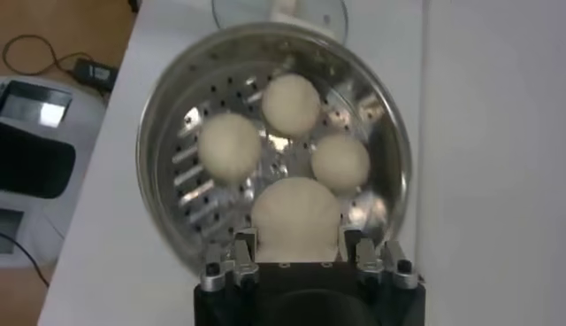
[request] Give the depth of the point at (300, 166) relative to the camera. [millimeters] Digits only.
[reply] 381
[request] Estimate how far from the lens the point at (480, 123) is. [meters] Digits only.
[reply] 0.512
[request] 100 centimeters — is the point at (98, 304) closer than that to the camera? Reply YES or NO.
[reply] YES.
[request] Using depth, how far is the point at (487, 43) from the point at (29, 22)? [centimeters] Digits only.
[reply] 158.2
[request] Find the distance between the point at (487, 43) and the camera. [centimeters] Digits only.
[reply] 53.3
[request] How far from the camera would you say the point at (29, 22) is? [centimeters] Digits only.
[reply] 116.6
